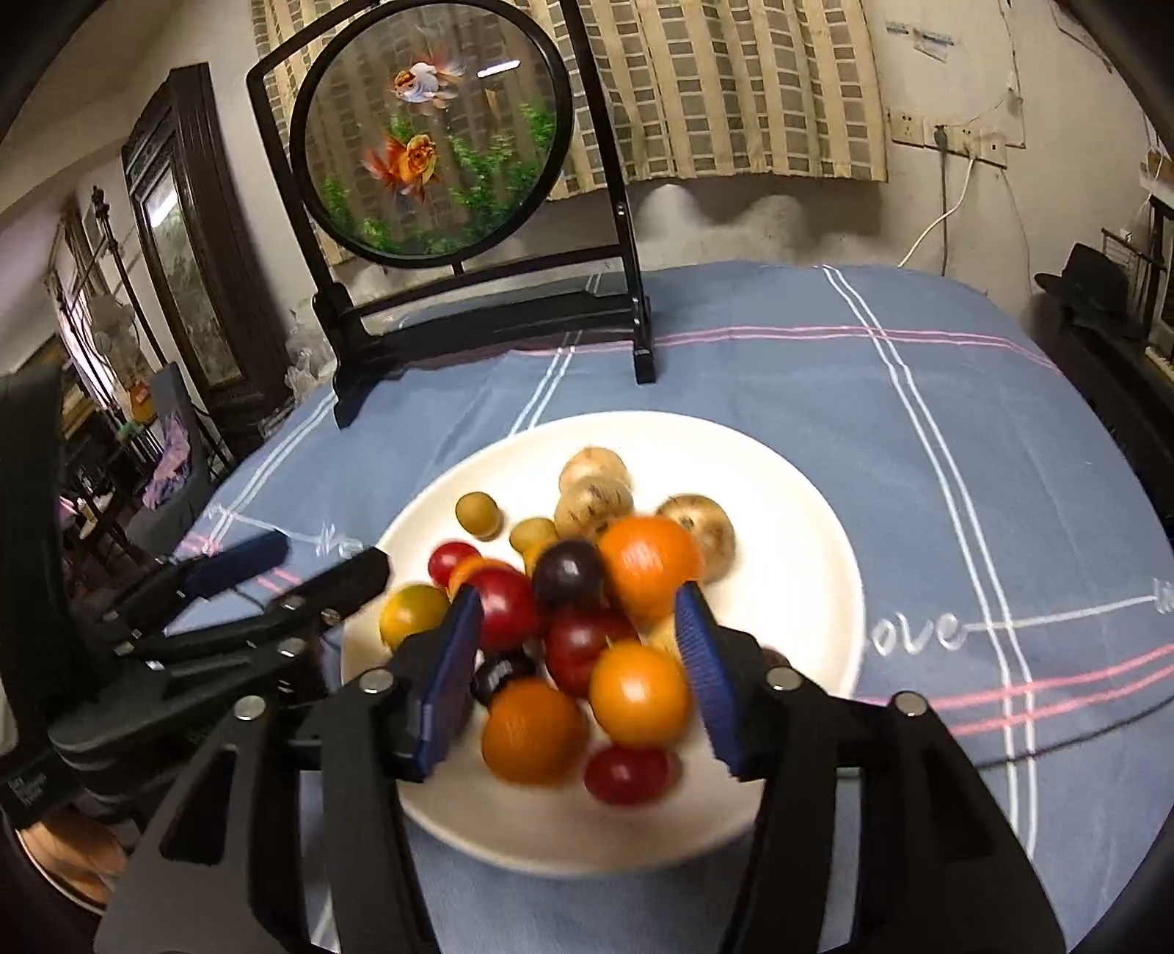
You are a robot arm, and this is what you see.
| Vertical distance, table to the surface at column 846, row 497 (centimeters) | 0.0 |
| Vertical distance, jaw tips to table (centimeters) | 9.2 |
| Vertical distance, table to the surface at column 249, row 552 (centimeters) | 11.5 |
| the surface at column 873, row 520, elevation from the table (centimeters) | 0.0 |
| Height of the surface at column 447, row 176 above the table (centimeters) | 21.1 |
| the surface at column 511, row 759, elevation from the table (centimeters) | 4.7 |
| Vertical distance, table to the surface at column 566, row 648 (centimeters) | 4.6 |
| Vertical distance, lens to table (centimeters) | 20.3 |
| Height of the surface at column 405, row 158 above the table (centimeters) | 24.8 |
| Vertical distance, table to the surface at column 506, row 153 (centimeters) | 21.1 |
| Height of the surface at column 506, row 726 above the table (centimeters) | 5.3 |
